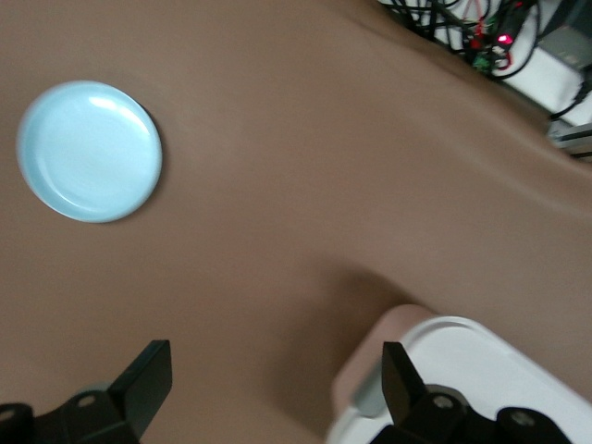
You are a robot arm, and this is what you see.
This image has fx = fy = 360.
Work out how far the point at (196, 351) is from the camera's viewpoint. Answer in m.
The camera is 0.528 meters from the point at (196, 351).
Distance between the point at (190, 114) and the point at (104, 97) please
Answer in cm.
~11.4 centimeters
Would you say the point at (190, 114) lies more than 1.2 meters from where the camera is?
Nope.
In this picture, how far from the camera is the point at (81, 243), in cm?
The depth is 50.5 centimeters.
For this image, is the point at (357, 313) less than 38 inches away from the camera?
Yep.
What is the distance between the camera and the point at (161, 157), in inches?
Close to 19.3 inches.
